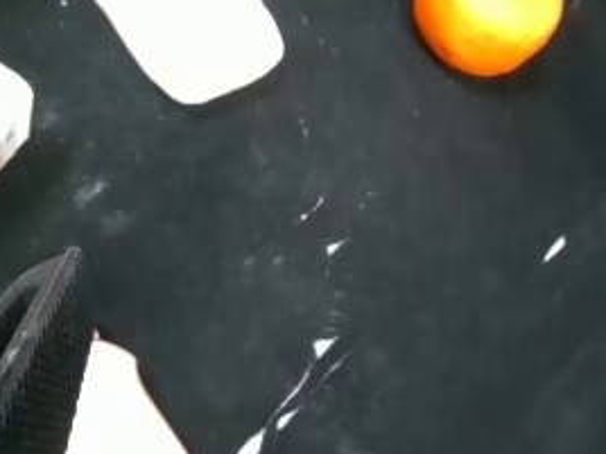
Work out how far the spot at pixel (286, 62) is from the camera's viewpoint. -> 35.0 cm.
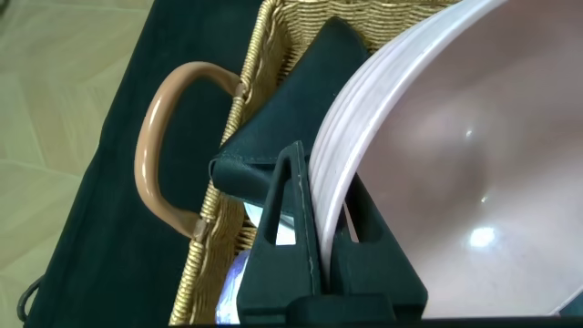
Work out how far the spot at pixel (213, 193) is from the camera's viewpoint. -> 20.2 cm.
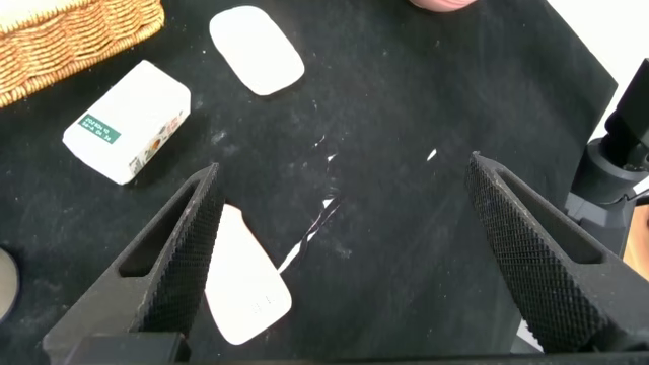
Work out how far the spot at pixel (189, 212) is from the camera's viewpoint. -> 9.2 cm.
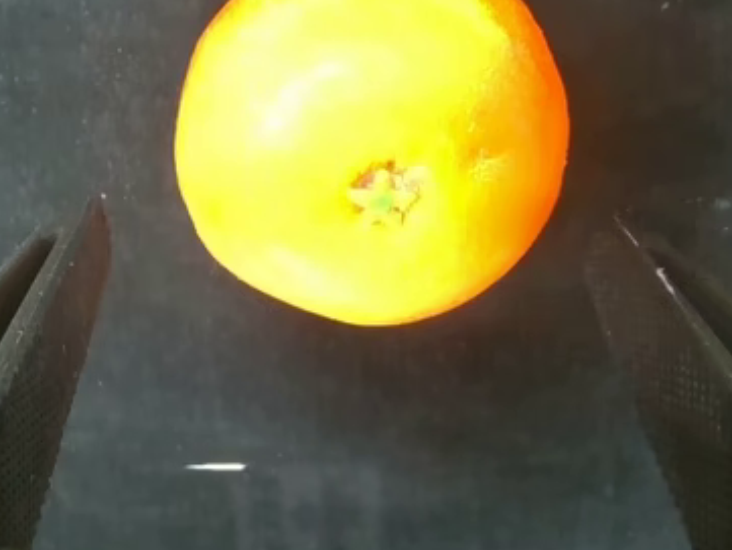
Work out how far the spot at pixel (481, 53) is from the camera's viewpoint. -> 10.5 cm.
